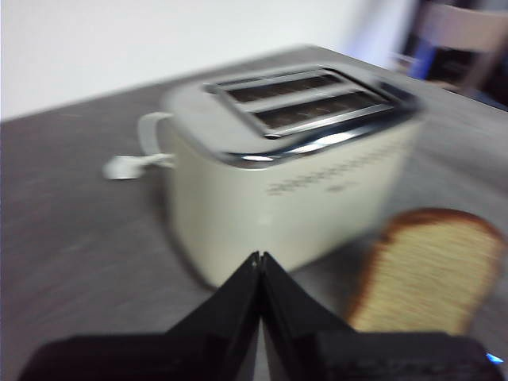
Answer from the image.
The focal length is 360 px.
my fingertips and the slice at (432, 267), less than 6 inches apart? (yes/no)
no

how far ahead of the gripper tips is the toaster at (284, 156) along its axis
6 inches

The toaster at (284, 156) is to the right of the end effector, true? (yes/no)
yes

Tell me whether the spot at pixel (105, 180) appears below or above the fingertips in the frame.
above

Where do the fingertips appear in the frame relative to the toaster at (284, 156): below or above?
below

